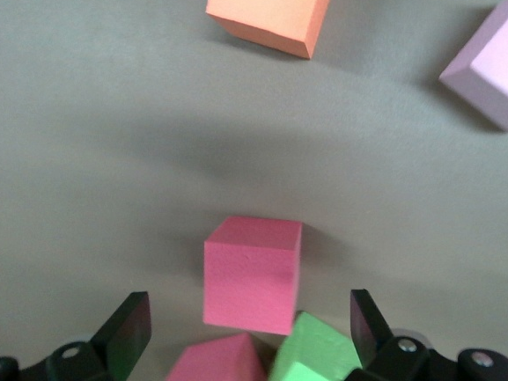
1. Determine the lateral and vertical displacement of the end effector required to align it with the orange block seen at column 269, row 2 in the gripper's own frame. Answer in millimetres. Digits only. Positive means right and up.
(9, 150)
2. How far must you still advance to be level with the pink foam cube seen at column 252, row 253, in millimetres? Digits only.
45
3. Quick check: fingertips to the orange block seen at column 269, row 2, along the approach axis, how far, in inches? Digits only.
1.7
